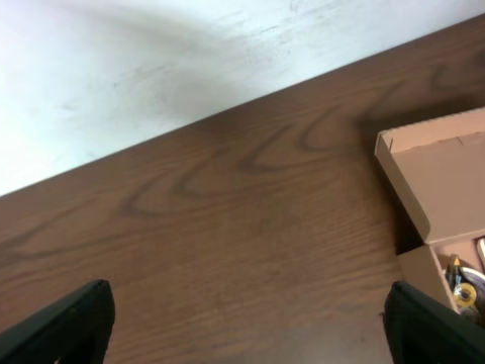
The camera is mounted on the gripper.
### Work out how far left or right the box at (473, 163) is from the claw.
Estimate: 28.3 cm right.

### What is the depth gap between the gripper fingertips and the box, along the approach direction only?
Looks like 30.4 cm.

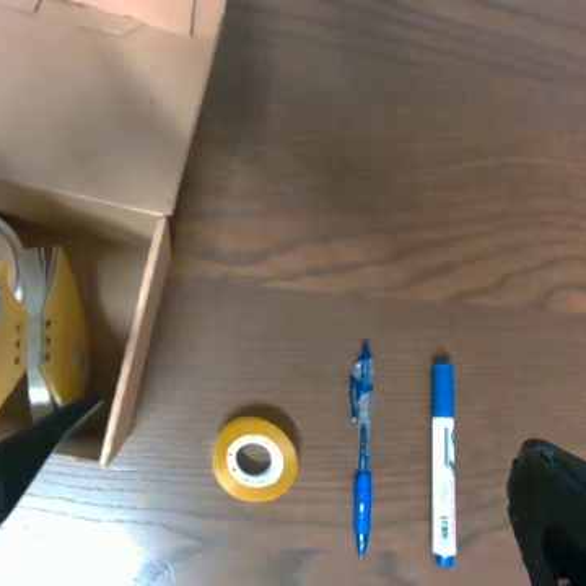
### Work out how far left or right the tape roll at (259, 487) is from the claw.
Estimate: 0.6 cm right.

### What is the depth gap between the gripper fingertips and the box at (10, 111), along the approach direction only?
Looks like 23.2 cm.

